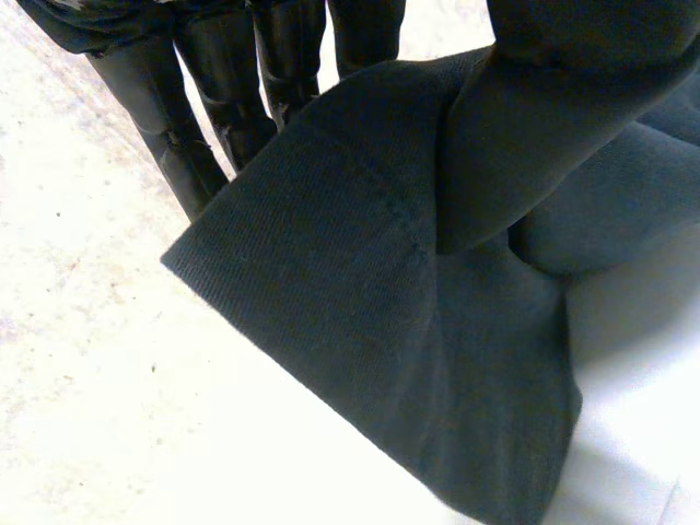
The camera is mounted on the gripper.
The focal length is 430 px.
Quick one: depth of the spot at pixel x=28, y=345?
(A) 101.4 cm
(B) 26.3 cm
(C) 51.7 cm
-> (C)
How far does the spot at pixel x=16, y=82 lie from the point of view of this shot?
(A) 7.8 cm
(B) 14.7 cm
(C) 27.7 cm
(D) 52.4 cm
-> (D)
Camera distance of the spot at pixel x=115, y=391?
(A) 104.1 cm
(B) 55.3 cm
(C) 196.1 cm
-> (B)
Give the depth of the spot at pixel x=135, y=451 relative to the camera.
(A) 116.6 cm
(B) 55.9 cm
-> (B)
how far away is the spot at pixel x=9, y=221 from the camera in this shot
(A) 28.2 cm
(B) 51.4 cm
-> (B)
